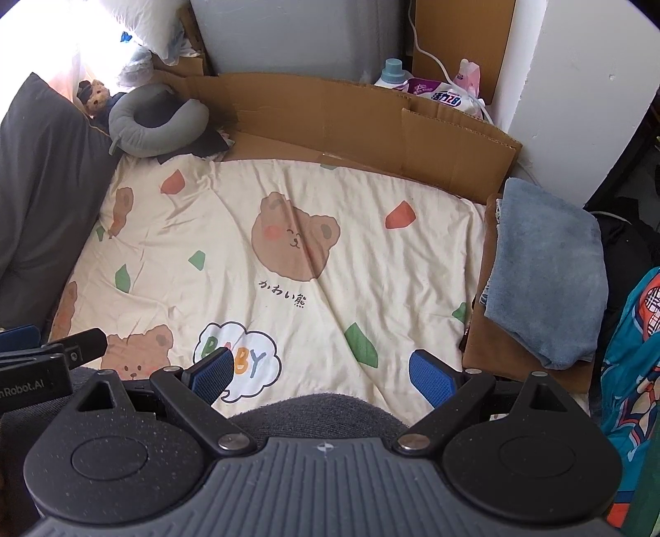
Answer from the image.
<question>So how far away from us is the folded blue garment at pixel x=545, y=272 in this picture?
A) 26.4 centimetres
B) 63.0 centimetres
C) 40.8 centimetres
D) 17.1 centimetres</question>
<answer>C</answer>
<question>So how far away from us is pixel x=230, y=177 in this picture?
A) 73.1 centimetres
B) 36.1 centimetres</question>
<answer>A</answer>
<question>So how far away from us is pixel x=212, y=144 in this picture?
A) 272.6 centimetres
B) 77.5 centimetres
C) 145.4 centimetres
D) 41.4 centimetres</question>
<answer>B</answer>
<question>So how far away from us is pixel x=389, y=76 in this picture?
A) 164.3 centimetres
B) 82.1 centimetres
C) 58.0 centimetres
D) 116.1 centimetres</question>
<answer>C</answer>
<question>So how far away from us is pixel x=281, y=158 in this picture?
A) 20.1 centimetres
B) 77.6 centimetres
C) 10.2 centimetres
D) 39.5 centimetres</question>
<answer>B</answer>
<question>So how far away from us is pixel x=281, y=182 in this picture?
A) 144.9 centimetres
B) 70.8 centimetres</question>
<answer>B</answer>
<question>From this vantage point, how far off is pixel x=505, y=498?
A) 3.8 centimetres
B) 0.9 centimetres
C) 2.3 centimetres
D) 1.4 centimetres</question>
<answer>A</answer>
